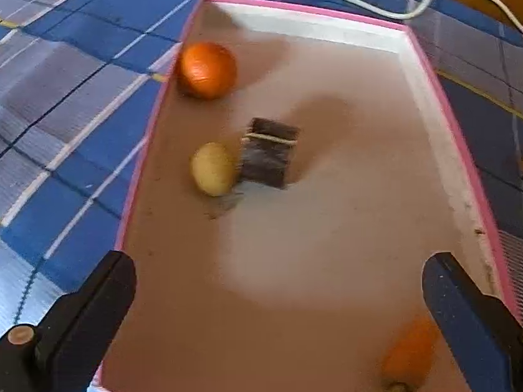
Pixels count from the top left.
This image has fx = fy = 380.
Along the image's vertical axis, the yellowish fruit @ x=213, y=168 is displaced from the orange carrot-like fruit @ x=409, y=354 in this direction: up.
Moving the yellowish fruit @ x=213, y=168 over to the orange carrot-like fruit @ x=409, y=354 requires a horizontal shift in the frame to the right.
